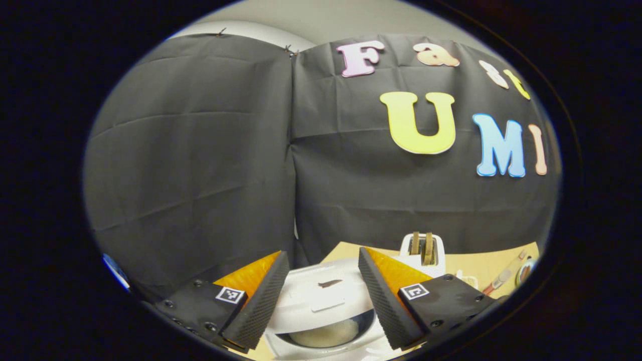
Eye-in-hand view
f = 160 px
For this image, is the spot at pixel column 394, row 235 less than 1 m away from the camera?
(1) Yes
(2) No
1
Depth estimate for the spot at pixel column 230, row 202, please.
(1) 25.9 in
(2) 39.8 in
1
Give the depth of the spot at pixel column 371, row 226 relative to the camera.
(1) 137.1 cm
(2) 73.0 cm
2
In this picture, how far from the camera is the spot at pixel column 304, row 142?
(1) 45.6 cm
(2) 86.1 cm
2
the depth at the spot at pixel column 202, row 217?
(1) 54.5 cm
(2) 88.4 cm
1
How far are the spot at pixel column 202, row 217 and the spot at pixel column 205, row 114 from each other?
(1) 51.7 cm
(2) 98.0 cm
1
